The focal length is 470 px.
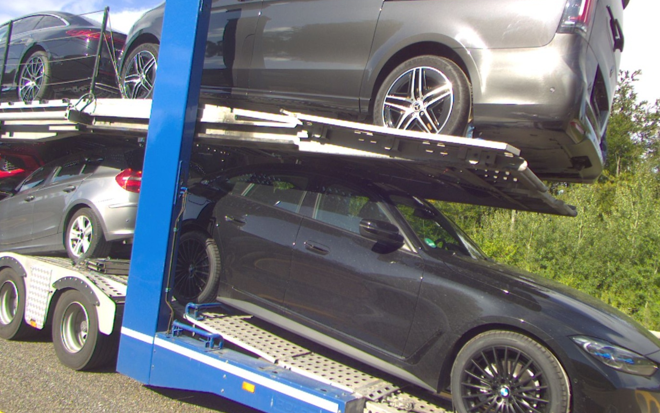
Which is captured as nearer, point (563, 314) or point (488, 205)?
point (563, 314)

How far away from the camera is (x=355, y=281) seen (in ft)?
10.6

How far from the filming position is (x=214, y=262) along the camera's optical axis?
161 inches

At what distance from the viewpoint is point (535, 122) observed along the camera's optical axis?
2690 millimetres

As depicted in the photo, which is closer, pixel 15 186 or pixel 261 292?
pixel 261 292

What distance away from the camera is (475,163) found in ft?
9.03

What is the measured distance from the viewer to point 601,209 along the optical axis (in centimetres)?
420

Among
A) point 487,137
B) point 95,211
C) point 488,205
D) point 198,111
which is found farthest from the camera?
point 95,211

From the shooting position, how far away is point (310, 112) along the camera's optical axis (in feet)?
11.7

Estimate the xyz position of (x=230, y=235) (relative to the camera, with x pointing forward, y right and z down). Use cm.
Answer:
(452, -92, 27)

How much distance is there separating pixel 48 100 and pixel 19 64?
0.79 metres

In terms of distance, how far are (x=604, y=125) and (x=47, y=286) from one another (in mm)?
5073

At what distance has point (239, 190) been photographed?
413 centimetres

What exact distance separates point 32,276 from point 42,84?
235cm

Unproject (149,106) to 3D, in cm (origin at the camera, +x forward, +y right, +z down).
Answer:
(455, -162, -87)

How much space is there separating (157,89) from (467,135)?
10.9 ft

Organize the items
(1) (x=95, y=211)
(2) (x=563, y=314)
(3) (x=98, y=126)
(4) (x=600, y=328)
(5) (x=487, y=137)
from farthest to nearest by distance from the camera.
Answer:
(1) (x=95, y=211) → (3) (x=98, y=126) → (5) (x=487, y=137) → (2) (x=563, y=314) → (4) (x=600, y=328)

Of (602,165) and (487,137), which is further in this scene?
(602,165)

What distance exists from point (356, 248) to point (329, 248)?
0.83 feet

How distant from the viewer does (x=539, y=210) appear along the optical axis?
14.8ft

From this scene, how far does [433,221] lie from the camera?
3.16 metres

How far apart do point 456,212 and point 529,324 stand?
234cm

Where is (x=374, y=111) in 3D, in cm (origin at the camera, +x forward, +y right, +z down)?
(349, 34, -66)
